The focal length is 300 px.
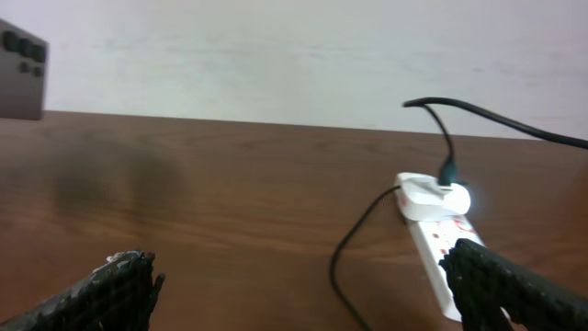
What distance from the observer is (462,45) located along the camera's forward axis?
0.512 meters

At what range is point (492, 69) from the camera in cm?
52.7

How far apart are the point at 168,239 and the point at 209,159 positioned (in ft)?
0.582

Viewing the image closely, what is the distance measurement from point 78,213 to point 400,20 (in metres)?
0.558

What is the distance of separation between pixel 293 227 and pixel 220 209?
0.098 meters

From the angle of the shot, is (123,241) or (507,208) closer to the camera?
(123,241)

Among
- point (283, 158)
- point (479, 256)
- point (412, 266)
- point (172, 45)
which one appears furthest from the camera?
point (172, 45)

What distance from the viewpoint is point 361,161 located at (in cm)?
49.0

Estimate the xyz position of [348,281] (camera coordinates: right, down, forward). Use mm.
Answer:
(56, 114, 289)

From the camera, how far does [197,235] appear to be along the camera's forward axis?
13.27 inches

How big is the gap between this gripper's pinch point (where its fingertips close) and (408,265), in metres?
0.255

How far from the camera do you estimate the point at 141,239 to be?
33.1 centimetres

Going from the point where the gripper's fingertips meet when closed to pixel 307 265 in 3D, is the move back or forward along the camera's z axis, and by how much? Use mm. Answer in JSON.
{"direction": "forward", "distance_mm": 211}

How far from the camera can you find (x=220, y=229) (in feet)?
1.137

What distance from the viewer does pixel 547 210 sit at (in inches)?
15.42

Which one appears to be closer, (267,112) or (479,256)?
(479,256)

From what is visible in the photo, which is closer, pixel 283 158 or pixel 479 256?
pixel 479 256

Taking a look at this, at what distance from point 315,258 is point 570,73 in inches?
22.34

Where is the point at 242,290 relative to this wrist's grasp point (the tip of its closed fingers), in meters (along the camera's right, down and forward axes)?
(-0.046, 0.083, 0.184)

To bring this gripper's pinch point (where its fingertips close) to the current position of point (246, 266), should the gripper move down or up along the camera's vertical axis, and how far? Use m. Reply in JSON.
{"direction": "down", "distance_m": 0.069}

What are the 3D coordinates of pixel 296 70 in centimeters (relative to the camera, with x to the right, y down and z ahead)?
(0.9, -17.4, 55.3)

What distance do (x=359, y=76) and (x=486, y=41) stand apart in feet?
0.718

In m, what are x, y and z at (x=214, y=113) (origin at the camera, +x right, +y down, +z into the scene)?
(-0.157, -0.104, 0.609)

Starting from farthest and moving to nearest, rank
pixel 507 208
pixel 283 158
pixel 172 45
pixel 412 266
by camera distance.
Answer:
pixel 172 45, pixel 283 158, pixel 507 208, pixel 412 266

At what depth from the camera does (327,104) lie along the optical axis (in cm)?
58.1

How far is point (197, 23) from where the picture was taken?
20.63 inches

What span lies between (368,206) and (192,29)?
16.90 inches
